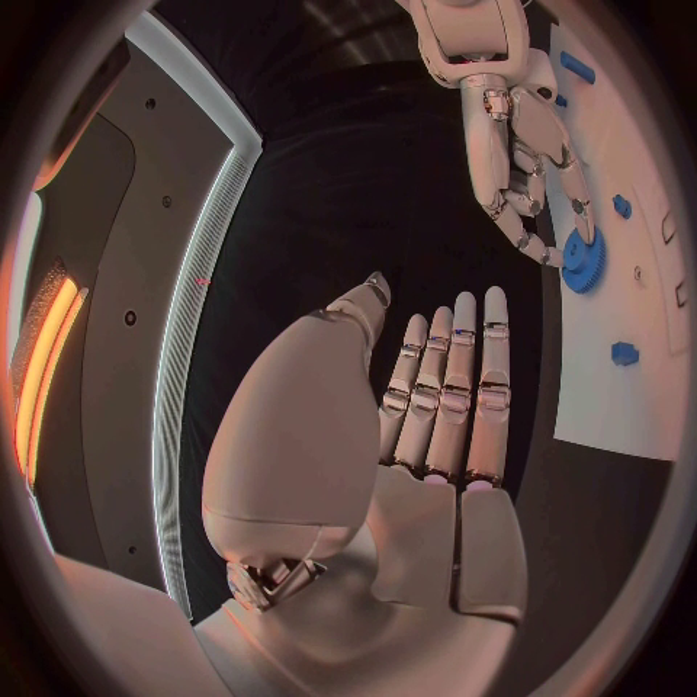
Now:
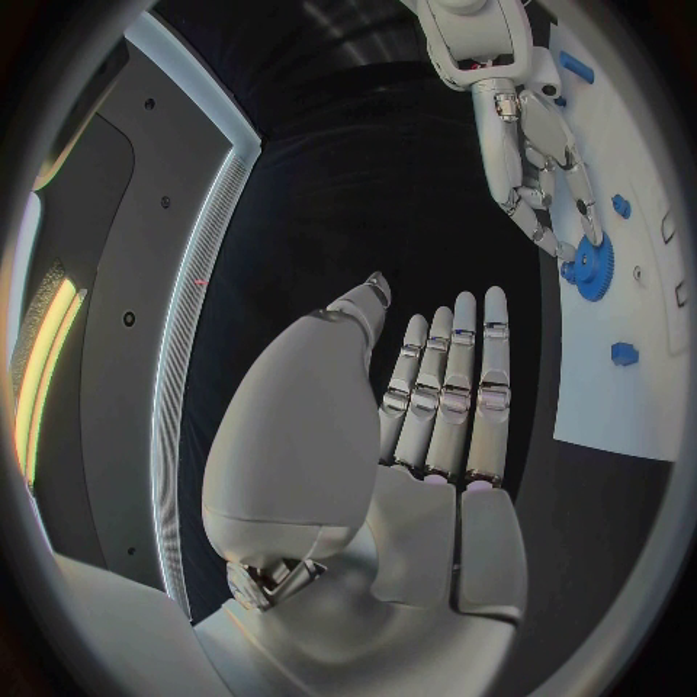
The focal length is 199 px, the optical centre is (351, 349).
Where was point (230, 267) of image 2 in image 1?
[231, 267]
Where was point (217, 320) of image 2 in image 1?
[218, 319]
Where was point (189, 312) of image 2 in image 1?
[191, 311]
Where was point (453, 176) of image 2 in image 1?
[454, 176]
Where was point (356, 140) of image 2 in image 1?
[357, 140]
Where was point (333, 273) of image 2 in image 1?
[333, 273]
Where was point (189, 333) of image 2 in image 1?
[191, 331]
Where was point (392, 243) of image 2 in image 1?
[393, 243]
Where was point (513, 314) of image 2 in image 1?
[512, 314]
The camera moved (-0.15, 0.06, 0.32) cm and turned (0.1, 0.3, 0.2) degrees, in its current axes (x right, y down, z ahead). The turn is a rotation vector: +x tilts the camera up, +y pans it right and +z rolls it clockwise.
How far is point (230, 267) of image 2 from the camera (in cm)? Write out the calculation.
Same point in image 1: (231, 267)
Lens distortion: too large to triangulate
Depth ≈ 100.4 cm
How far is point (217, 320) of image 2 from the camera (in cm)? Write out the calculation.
Same point in image 1: (218, 319)
Lens distortion: too large to triangulate
Depth ≈ 94.9 cm
